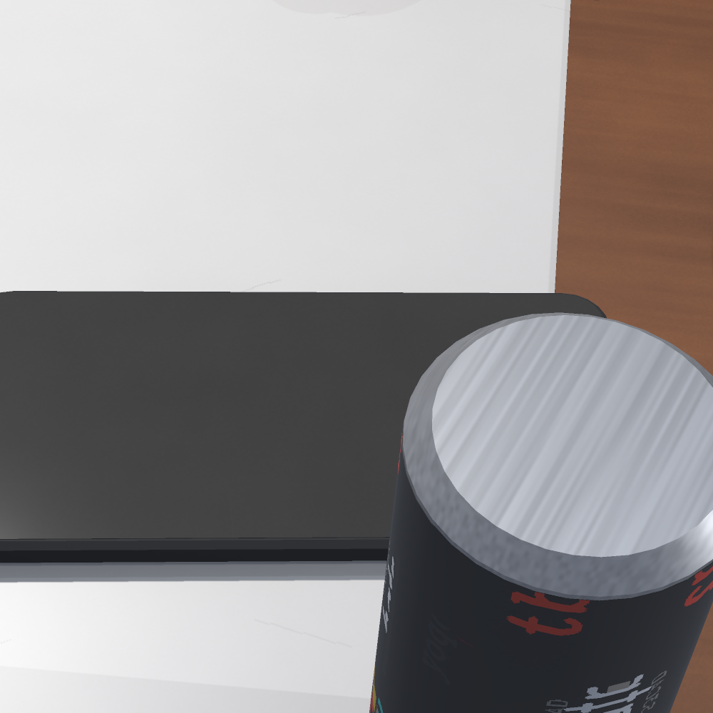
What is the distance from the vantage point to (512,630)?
0.849 ft

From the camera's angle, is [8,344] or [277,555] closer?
[277,555]

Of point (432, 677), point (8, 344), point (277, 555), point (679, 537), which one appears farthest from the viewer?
point (8, 344)

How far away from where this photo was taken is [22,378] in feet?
1.386

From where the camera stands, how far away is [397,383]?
428 millimetres

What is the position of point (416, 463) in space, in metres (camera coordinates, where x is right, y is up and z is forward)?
(0.009, -0.016, 0.260)

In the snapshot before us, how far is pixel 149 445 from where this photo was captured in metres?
0.412

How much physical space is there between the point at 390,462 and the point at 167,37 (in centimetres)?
17.1

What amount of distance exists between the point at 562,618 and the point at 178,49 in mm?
302

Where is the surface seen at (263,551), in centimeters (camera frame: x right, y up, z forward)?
(-2.1, -4.4, 39.8)

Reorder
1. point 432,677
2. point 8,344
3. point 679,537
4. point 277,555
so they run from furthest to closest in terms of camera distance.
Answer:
point 8,344, point 277,555, point 432,677, point 679,537

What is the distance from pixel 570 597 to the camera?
0.249 m

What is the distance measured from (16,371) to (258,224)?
8.3 centimetres

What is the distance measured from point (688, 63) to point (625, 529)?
29.9 centimetres

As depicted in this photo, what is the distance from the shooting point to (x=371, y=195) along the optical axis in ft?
1.577

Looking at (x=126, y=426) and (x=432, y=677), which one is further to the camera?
(x=126, y=426)

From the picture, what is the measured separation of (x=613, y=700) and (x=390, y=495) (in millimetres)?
138

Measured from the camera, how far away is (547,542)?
0.249 metres

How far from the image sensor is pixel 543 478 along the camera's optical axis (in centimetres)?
25.6

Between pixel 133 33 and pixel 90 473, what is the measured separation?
0.166m

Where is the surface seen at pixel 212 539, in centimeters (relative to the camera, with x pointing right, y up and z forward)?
(-3.2, -4.1, 39.6)

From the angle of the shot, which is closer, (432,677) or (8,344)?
(432,677)

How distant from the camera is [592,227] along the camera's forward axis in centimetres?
47.6
